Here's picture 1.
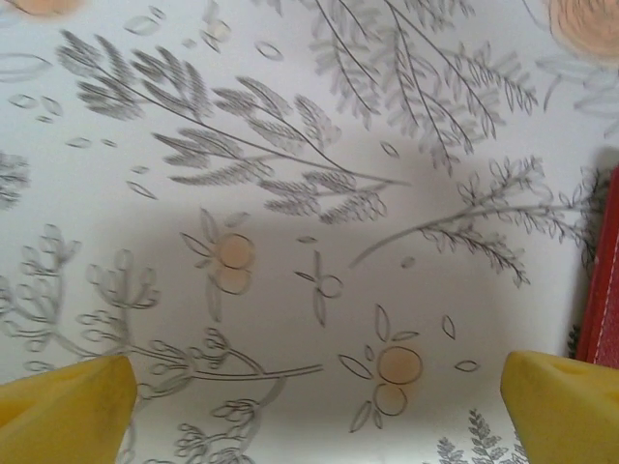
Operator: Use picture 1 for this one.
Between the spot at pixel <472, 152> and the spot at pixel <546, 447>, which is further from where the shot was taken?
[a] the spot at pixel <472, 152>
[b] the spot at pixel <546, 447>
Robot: a
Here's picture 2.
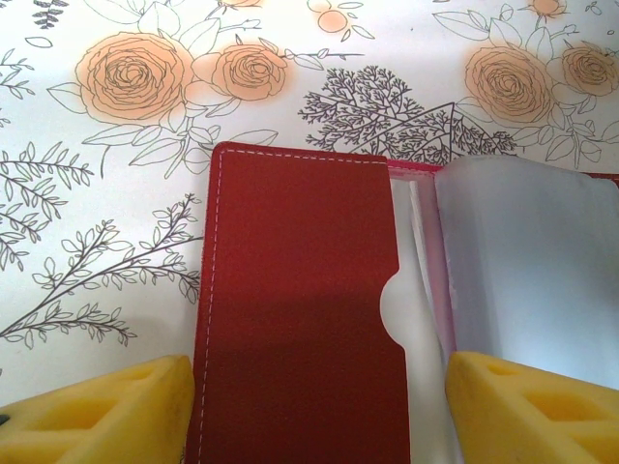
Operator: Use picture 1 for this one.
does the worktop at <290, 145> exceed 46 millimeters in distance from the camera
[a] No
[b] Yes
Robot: b
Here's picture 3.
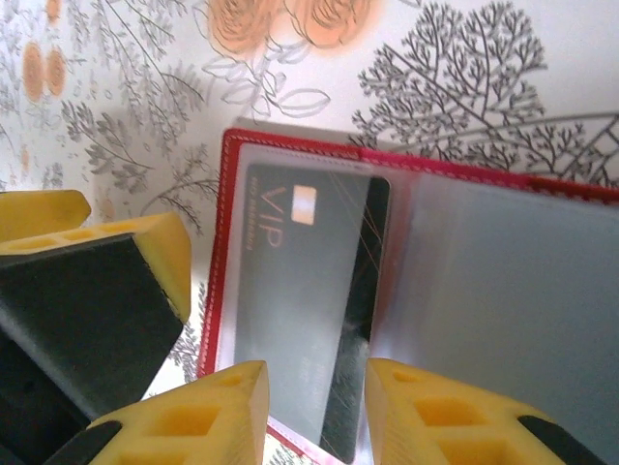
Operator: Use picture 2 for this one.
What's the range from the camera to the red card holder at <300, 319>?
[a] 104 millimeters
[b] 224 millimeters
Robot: a
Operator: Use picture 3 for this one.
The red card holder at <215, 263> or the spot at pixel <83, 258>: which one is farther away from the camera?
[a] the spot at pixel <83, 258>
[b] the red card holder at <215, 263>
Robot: b
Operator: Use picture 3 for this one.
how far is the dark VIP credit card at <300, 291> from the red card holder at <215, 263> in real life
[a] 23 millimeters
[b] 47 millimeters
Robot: b
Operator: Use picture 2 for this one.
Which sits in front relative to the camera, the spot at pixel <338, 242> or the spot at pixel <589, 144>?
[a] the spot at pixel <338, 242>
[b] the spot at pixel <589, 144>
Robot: a
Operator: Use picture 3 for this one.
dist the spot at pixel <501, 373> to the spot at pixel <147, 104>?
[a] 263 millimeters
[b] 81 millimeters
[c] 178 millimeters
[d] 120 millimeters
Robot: c
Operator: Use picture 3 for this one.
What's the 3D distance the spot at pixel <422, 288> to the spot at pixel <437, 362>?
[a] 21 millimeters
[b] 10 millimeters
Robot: a
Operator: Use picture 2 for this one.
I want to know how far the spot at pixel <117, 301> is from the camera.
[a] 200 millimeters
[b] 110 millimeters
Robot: b
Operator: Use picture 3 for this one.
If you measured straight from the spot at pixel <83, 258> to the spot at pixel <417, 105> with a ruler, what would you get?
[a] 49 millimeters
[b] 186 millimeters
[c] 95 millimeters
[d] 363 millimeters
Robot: c
